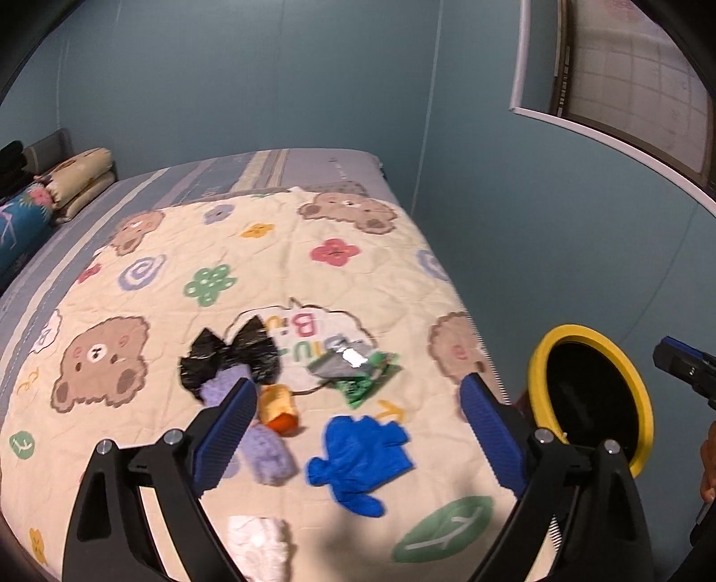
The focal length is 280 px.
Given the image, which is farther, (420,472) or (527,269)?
(527,269)

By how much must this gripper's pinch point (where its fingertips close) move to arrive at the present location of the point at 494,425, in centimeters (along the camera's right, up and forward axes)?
(4.7, -0.7, -5.2)

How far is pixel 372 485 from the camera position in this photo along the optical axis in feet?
0.672

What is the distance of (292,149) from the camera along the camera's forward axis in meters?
1.349

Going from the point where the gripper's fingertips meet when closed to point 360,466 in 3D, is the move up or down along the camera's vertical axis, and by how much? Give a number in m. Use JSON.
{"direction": "down", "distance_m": 0.109}

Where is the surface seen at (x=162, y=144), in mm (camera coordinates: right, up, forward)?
(-1239, 1008, 1187)

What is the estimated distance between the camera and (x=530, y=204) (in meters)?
0.659

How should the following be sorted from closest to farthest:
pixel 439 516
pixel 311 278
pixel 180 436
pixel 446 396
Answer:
pixel 180 436 → pixel 439 516 → pixel 446 396 → pixel 311 278

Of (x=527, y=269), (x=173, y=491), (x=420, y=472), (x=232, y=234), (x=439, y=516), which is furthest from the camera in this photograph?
(x=527, y=269)

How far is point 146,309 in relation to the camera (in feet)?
1.203

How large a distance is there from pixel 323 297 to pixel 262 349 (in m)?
0.131

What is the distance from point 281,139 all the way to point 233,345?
1.478m

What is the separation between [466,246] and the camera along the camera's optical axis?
108.8cm

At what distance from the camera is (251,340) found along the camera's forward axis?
1.023ft

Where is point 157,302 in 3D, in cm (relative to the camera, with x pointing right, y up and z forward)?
(-34.1, 0.3, 37.9)

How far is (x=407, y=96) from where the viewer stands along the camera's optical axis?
1.225 metres

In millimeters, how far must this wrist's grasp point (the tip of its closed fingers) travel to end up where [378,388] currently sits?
184

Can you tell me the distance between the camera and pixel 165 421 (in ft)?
0.814

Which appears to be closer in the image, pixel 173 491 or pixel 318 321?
pixel 173 491

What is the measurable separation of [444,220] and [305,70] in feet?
3.713

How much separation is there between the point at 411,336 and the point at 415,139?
4.955 feet

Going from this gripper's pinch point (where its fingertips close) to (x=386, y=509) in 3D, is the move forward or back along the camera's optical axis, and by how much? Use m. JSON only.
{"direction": "forward", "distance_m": 0.070}

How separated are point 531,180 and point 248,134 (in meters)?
1.467

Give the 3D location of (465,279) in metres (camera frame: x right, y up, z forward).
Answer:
(0.459, 0.105, 1.107)

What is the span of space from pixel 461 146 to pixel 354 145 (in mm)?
670

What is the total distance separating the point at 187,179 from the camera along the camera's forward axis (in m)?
1.015

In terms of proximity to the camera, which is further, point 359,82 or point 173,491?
point 359,82
